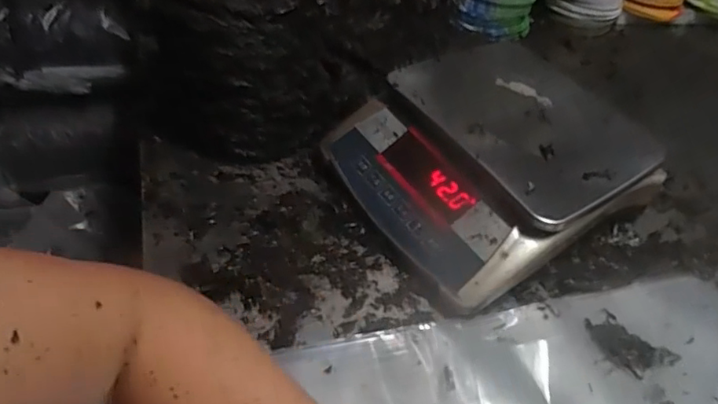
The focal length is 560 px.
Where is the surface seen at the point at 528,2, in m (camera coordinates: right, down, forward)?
(0.302, -0.355, 1.002)

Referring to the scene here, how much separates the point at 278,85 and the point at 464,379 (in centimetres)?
39.6

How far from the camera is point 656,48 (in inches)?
43.59

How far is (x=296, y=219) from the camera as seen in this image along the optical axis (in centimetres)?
65.6

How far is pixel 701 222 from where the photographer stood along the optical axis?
728 millimetres

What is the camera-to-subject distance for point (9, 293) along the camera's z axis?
9.85 inches

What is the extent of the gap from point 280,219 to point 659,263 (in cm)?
45.0

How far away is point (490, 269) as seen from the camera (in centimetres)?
57.3

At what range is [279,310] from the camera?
57.8cm

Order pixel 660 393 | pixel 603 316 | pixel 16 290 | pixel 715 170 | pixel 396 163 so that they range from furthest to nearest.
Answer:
pixel 715 170 > pixel 396 163 > pixel 603 316 > pixel 660 393 > pixel 16 290

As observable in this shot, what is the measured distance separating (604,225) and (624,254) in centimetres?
4.3

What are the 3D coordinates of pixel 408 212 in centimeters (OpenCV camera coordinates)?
(5.7, 1.2, 63.9)

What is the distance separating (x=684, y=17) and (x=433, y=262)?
2.847ft

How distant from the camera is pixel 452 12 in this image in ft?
3.40

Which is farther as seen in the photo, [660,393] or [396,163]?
[396,163]

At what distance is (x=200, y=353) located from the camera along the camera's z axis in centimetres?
32.4

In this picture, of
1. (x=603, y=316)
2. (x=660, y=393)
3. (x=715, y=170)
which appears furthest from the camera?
(x=715, y=170)

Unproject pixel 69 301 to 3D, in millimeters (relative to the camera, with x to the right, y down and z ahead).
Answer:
(-144, 50, 280)

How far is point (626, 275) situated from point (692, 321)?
8.2 centimetres

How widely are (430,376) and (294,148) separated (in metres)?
0.37

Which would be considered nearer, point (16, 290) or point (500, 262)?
point (16, 290)

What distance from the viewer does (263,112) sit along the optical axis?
2.290ft

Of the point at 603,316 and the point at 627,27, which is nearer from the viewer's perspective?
the point at 603,316
